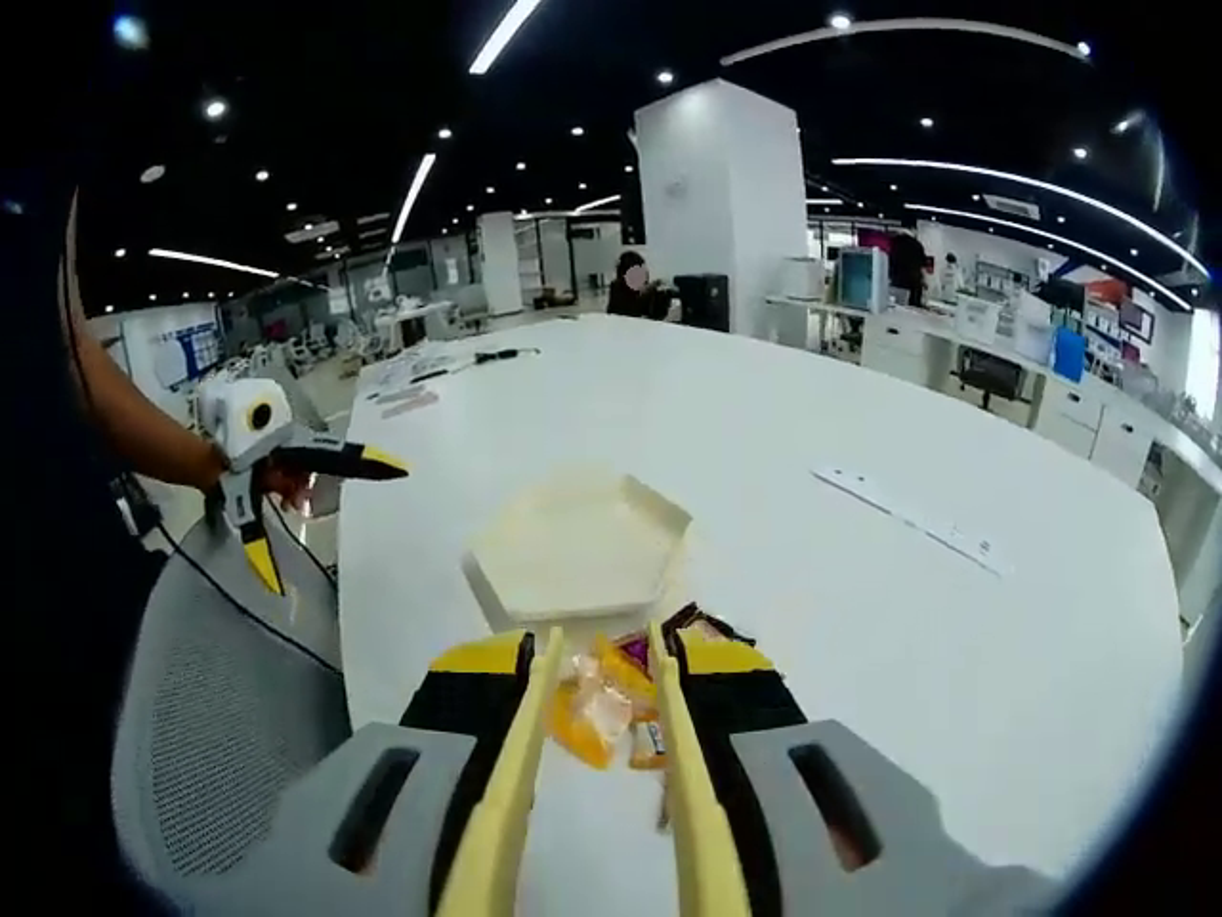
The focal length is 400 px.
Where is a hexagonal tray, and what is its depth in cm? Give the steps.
Location: (583, 545)
Endpoints: (470, 553), (681, 535)
Size in the image = √((681 − 470)² + (553 − 535)²) = 212 px
Physical size ≈ 20.8 cm
Distance = focal length × physical size / size in the image = 400 × 20.8 / 212 = 39.2 cm
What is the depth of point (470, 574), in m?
0.381
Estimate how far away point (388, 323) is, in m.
4.811
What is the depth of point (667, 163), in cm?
267.5
